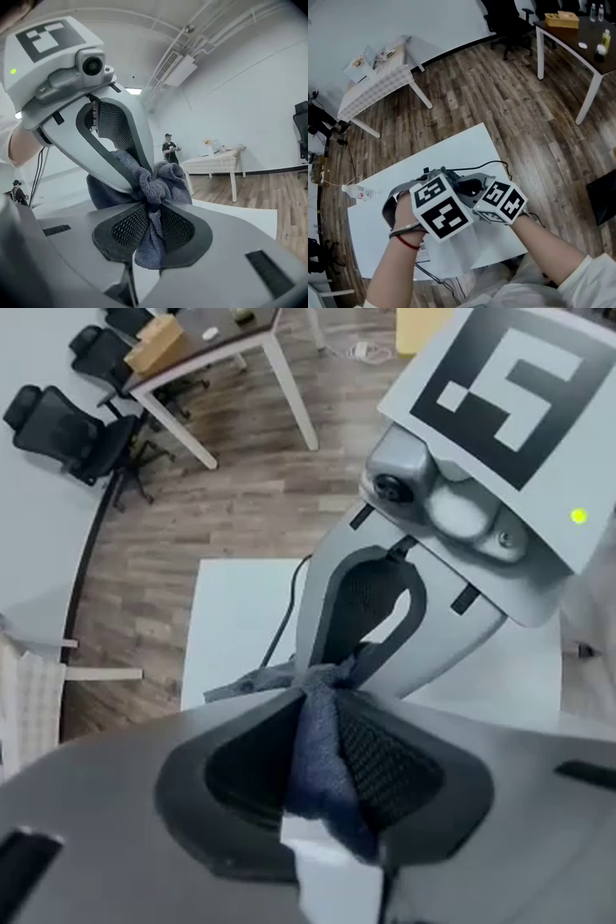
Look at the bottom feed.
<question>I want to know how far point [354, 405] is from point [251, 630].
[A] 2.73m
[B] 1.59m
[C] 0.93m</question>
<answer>B</answer>
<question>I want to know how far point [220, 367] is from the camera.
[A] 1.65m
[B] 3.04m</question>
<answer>A</answer>
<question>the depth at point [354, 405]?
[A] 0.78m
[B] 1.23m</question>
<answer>B</answer>
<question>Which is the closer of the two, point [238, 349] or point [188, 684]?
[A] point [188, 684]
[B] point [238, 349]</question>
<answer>A</answer>
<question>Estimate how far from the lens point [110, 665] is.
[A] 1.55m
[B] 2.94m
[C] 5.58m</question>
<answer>A</answer>
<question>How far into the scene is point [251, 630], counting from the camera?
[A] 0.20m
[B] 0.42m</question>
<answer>B</answer>
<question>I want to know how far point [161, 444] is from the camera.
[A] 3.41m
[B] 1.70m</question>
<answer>B</answer>
